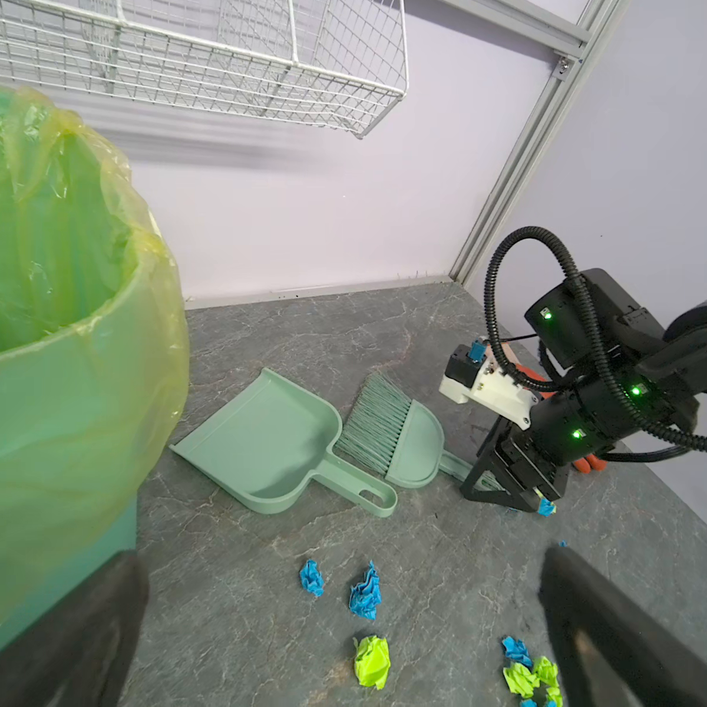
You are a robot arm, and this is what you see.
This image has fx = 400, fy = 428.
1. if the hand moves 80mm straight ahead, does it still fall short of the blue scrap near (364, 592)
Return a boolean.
true
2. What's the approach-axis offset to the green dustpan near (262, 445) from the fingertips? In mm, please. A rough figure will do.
268
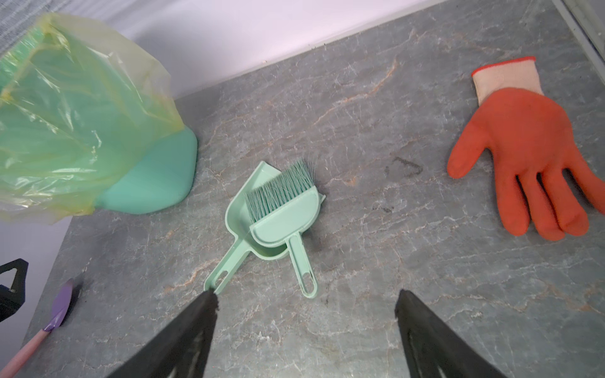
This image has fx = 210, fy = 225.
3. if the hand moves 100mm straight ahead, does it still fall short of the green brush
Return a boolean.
true
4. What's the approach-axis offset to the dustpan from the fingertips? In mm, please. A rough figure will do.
240
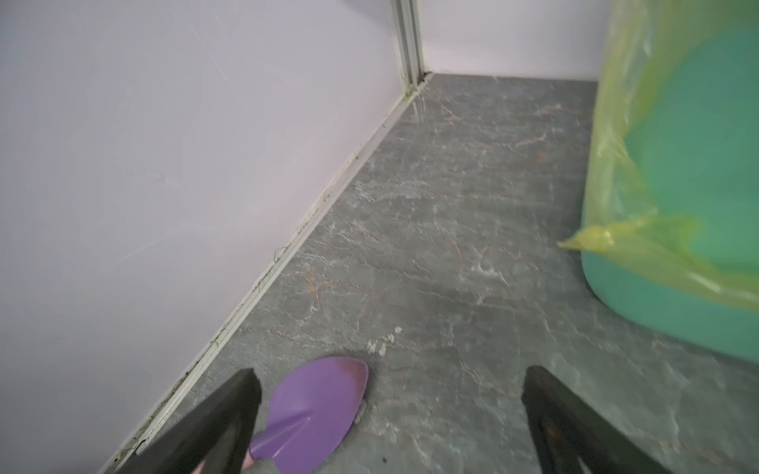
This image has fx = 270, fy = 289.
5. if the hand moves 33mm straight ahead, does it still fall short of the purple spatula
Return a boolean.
true
